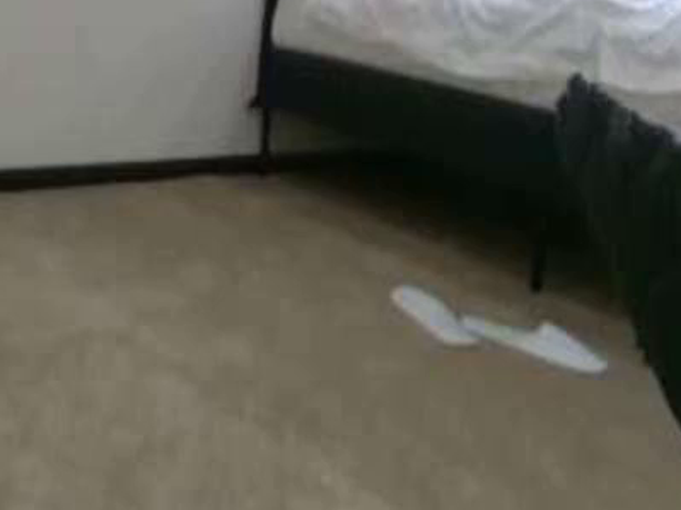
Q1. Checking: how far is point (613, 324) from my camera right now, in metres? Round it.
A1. Looks like 1.97 m.

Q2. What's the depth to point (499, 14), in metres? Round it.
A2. It's 2.15 m away.

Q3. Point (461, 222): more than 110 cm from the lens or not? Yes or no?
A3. yes

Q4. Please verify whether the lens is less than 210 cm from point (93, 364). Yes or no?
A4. yes

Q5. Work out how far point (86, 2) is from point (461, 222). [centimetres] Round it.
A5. approx 119 cm

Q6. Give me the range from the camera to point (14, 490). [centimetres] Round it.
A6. It's 101 cm away.

